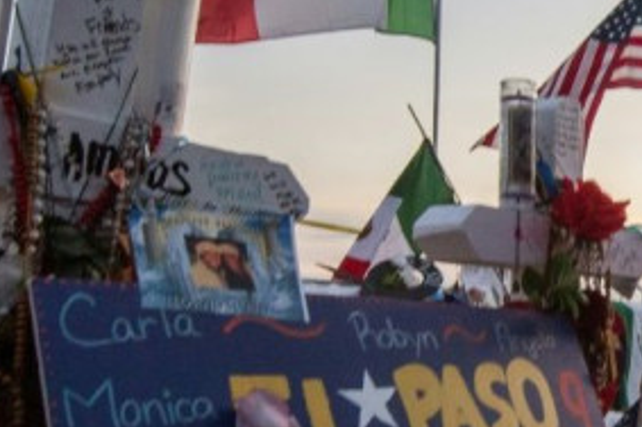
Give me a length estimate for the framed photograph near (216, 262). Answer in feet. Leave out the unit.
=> 0.6
